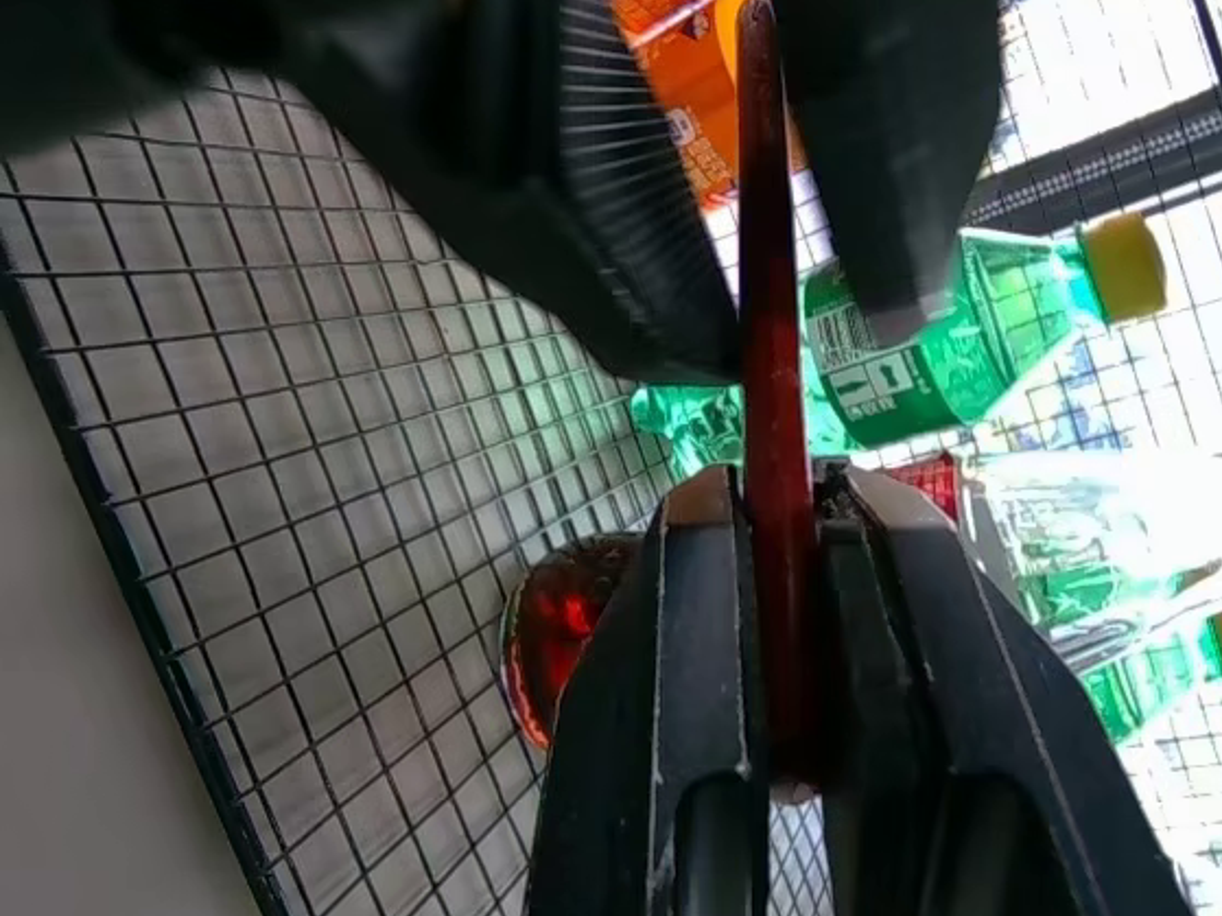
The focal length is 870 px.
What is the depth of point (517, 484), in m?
0.226
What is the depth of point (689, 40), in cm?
24.2
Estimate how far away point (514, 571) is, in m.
0.215
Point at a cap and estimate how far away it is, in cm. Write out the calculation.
Position in the image: (1120, 245)
Edge pixels: (1110, 219), (1142, 316)
Apparent size = sqrt((1142 - 1110)^2 + (316 - 219)^2) = 102 px
True size ≈ 2.8 cm
Distance = focal length * true size / apparent size = 870 * 2.8 / 102 = 23.9 cm
